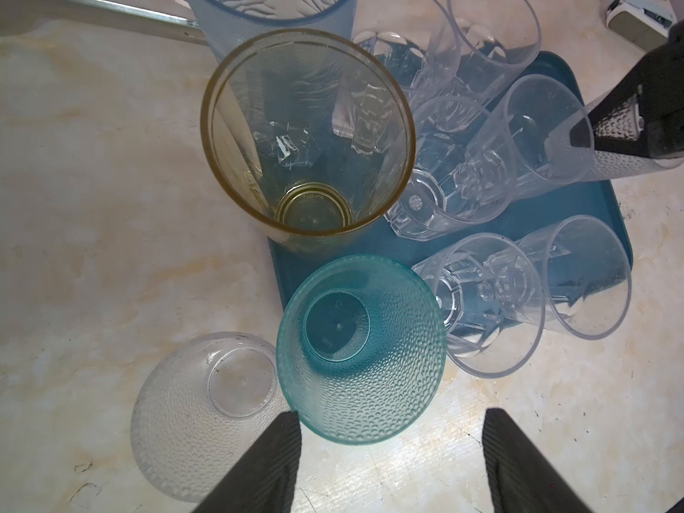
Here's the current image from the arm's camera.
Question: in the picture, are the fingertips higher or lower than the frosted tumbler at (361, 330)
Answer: Lower

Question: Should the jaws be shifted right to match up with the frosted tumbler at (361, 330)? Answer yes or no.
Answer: No

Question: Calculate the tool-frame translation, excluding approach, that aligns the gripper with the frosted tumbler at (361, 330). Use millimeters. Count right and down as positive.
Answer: (-21, 72)

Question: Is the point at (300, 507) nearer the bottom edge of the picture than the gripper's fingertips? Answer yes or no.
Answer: Yes

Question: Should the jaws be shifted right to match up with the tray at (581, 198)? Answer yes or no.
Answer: Yes

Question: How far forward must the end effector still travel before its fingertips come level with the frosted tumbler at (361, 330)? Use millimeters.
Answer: 133

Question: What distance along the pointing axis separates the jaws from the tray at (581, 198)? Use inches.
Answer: 11.1

